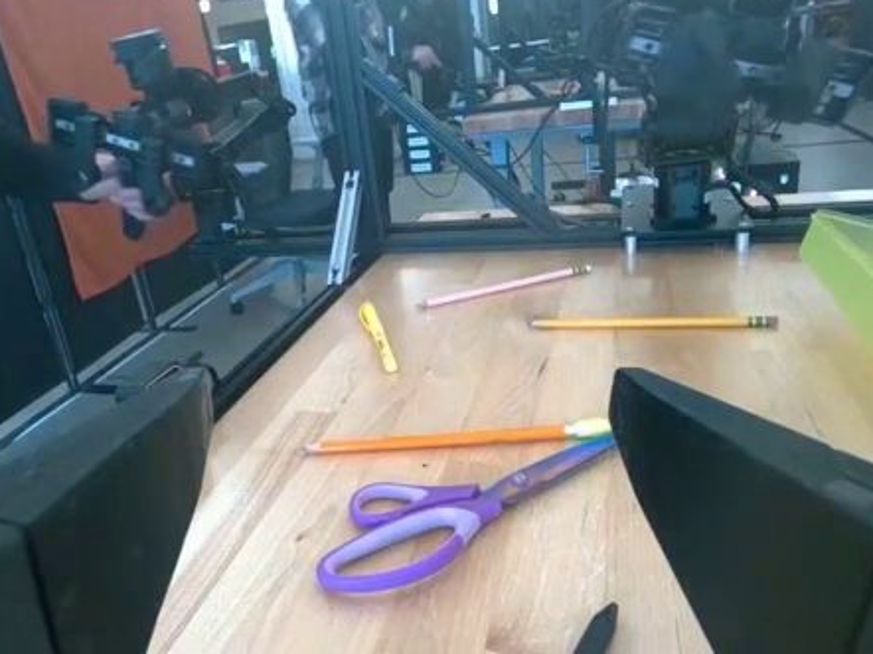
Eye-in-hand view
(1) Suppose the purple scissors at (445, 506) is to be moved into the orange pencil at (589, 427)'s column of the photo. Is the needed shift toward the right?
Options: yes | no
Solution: yes
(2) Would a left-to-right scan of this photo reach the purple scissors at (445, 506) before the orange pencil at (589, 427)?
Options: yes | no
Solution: yes
